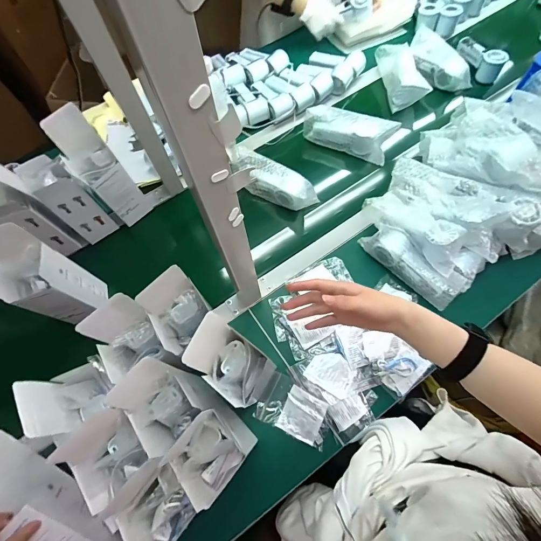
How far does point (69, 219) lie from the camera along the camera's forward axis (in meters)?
0.616

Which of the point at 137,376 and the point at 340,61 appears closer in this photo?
the point at 137,376

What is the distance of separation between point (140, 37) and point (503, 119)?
0.722 meters

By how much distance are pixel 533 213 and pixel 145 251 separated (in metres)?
0.849

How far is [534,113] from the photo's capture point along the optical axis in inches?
23.17

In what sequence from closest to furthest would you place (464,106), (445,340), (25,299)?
1. (445,340)
2. (25,299)
3. (464,106)

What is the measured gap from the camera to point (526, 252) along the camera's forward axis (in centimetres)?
62.2

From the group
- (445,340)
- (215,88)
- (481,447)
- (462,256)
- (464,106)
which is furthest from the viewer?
(215,88)

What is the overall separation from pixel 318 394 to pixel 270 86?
78.4 cm

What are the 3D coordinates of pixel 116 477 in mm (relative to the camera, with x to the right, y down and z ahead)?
(-194, 261, 385)

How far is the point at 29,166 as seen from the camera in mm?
552

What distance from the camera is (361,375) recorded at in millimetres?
554

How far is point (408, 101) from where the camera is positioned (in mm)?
813

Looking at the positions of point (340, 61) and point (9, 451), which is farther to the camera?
point (340, 61)

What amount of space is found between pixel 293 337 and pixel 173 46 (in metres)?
0.496

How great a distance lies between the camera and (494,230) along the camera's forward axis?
58.1 cm

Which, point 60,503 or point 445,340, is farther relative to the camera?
point 60,503

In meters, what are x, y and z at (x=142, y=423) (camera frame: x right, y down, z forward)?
(-0.159, 0.190, 0.379)

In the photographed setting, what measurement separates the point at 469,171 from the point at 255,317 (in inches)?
21.01

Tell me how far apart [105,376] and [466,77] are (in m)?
1.083

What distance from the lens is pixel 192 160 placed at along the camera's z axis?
0.828 feet

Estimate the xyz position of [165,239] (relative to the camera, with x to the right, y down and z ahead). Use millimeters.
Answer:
(-287, -85, 837)

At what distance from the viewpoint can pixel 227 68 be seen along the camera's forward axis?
2.708ft
